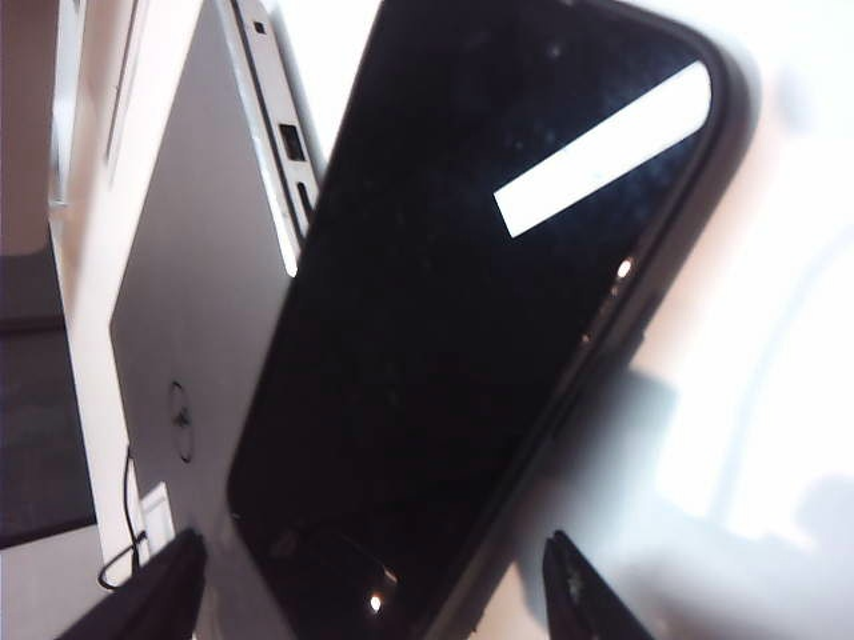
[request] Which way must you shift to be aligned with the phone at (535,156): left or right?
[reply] right
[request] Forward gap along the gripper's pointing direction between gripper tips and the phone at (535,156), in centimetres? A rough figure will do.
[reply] 4
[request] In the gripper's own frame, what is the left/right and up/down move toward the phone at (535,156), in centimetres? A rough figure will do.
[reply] right: 3, up: 5
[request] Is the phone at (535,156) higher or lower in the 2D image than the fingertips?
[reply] higher
